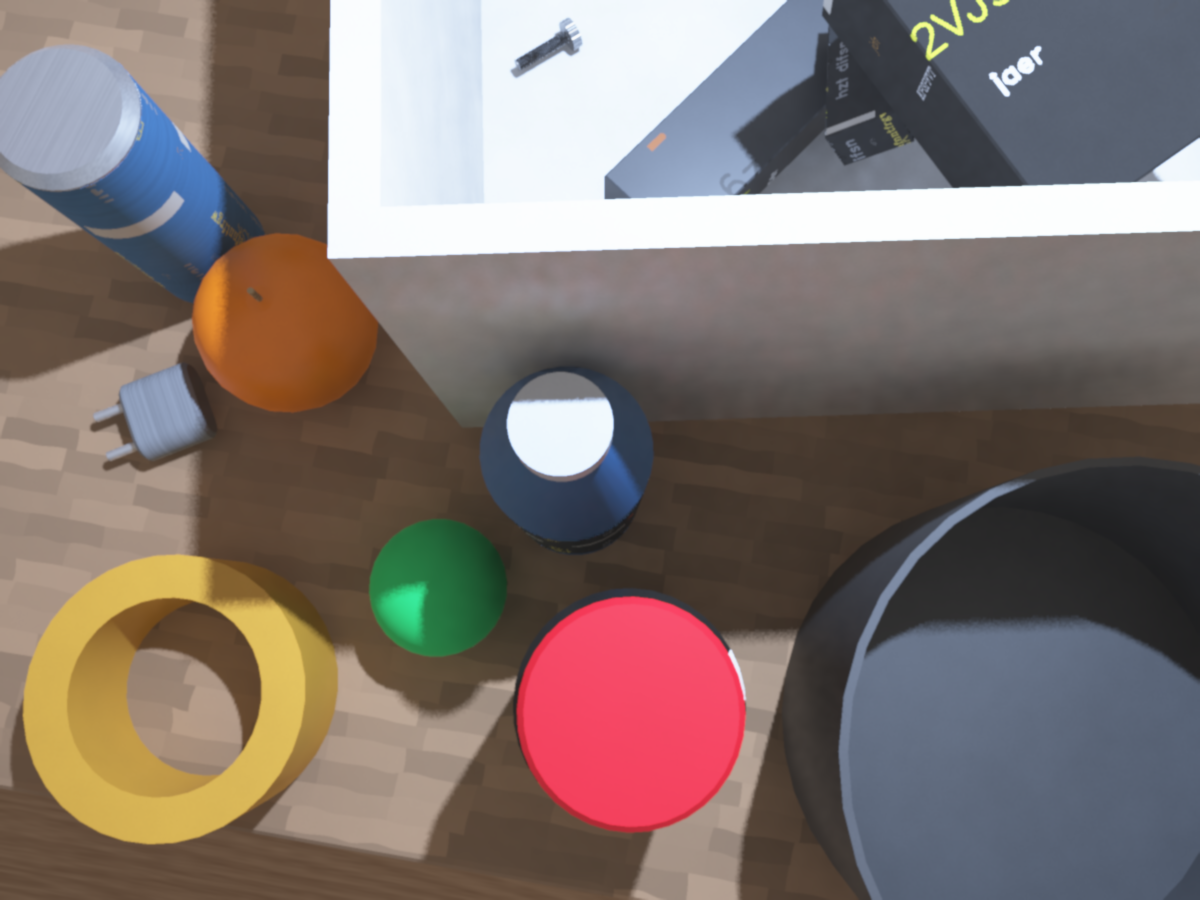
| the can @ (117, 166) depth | 325mm. |
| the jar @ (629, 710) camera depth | 275mm. |
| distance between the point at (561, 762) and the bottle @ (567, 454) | 87mm. |
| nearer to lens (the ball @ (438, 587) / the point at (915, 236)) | The point at (915, 236). |
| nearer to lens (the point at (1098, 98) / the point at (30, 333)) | The point at (1098, 98). |
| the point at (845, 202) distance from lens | 227mm. |
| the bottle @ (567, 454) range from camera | 273mm. |
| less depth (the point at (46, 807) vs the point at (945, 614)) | The point at (945, 614). |
